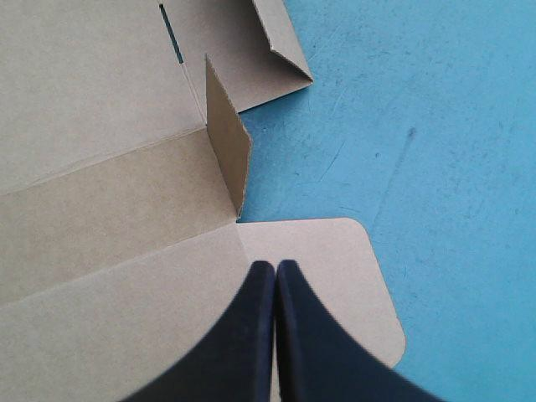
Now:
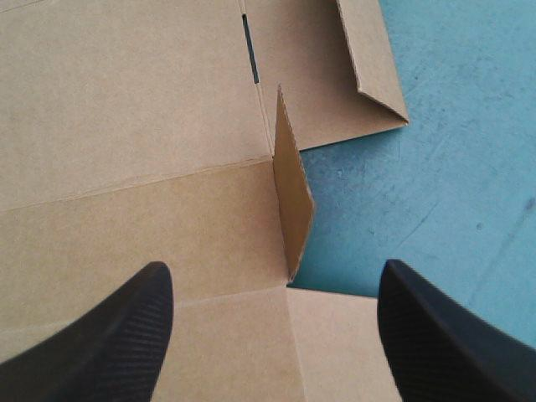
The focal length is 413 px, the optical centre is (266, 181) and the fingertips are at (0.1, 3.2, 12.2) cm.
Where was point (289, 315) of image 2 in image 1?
[242, 244]
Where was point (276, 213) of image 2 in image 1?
[217, 168]
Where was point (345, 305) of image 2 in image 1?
[285, 228]
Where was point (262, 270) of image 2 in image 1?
[213, 215]
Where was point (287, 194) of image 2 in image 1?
[224, 146]
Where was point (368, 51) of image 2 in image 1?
[274, 21]
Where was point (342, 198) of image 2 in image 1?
[270, 150]
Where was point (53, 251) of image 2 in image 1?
[12, 237]
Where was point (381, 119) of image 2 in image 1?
[291, 81]
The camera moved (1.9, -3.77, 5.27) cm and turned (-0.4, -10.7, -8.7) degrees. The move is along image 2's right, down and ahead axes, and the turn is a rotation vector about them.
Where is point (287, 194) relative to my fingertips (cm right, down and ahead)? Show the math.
Match in image 1: (224, 146)
Lens distortion: small
Without the rotation = (224, 146) rotated by (0.4, 10.7, 8.7) degrees = (307, 143)
Parallax in y = 143 - 194 = -51 px
Pixels from centre = 143 - 181 = -38 px
Depth = (focal length * move down - pixels from centre * move ahead) / parallax = (413 * (-3.77) - (-38) * 5.27) / (-51) = (-1557.01 - (-200.26)) / (-51) = -1356.75 / (-51) = 26.6 cm
Right of the camera = (x - centre x) * depth / focal length = (287 - 266) * 26.6 / 413 = 1.4 cm
Down from the camera = (y - centre y) * depth / focal length = (194 - 181) * 26.6 / 413 = 0.8 cm
Offset = (right, down, depth) - fingertips = (1.4, 0.8, 26.6) - (0.1, 3.2, 12.2) = (1.3, -2.4, 14.4) cm
Between the fingers? no
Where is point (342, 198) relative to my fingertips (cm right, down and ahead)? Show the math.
Match in image 1: (270, 150)
Lens distortion: small
Without the rotation = (270, 150) rotated by (0.4, 10.7, 8.7) degrees = (353, 153)
Parallax in y = 153 - 198 = -45 px
Pixels from centre = 153 - 181 = -28 px
Depth = (focal length * move down - pixels from centre * move ahead) / parallax = (413 * (-3.77) - (-28) * 5.27) / (-45) = (-1557.01 - (-147.56)) / (-45) = -1409.45 / (-45) = 31.3 cm
Right of the camera = (x - centre x) * depth / focal length = (342 - 266) * 31.3 / 413 = 5.8 cm
Down from the camera = (y - centre y) * depth / focal length = (198 - 181) * 31.3 / 413 = 1.3 cm
Offset = (right, down, depth) - fingertips = (5.8, 1.3, 31.3) - (0.1, 3.2, 12.2) = (5.7, -1.9, 19.1) cm
Between the fingers? no
